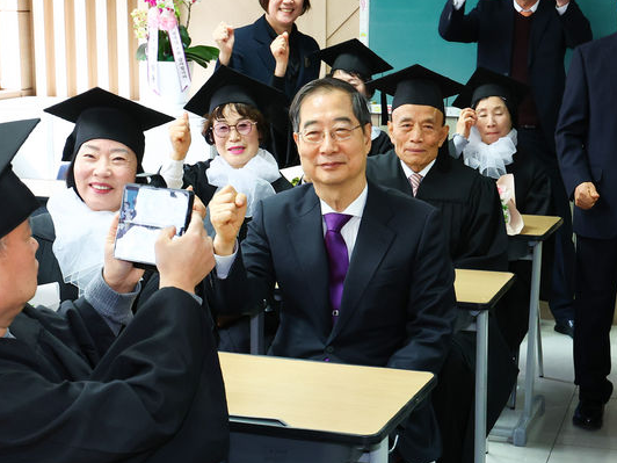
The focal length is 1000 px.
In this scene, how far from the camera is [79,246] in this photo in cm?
321

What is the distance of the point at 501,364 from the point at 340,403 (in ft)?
5.22

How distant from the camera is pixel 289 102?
17.2 feet

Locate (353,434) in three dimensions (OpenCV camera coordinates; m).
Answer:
(0.10, 0.45, 2.24)

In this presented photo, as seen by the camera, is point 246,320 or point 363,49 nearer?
point 246,320

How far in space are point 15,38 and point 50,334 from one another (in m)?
6.10

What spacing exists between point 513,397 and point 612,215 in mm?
1034

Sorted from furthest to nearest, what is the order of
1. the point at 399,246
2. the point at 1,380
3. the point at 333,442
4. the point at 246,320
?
the point at 246,320, the point at 399,246, the point at 333,442, the point at 1,380

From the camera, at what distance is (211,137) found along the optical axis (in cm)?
462

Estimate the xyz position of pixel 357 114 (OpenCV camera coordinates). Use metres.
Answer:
(0.16, -0.39, 3.32)

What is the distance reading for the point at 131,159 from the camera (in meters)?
3.35

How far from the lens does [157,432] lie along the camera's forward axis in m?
1.75

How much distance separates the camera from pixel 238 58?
18.6 feet

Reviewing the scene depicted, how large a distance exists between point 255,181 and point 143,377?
8.87 ft

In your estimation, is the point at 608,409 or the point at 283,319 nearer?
the point at 283,319

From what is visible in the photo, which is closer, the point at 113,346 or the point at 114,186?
the point at 113,346

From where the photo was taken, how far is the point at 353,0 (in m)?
6.97

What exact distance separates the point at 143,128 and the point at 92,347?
124 cm

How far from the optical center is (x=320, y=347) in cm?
323

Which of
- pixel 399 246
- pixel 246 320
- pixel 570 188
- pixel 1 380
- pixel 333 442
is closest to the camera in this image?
pixel 1 380

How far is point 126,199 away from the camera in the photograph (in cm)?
215

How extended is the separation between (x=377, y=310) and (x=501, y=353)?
0.94 meters

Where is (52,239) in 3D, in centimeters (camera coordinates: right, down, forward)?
(-86, 3, 336)
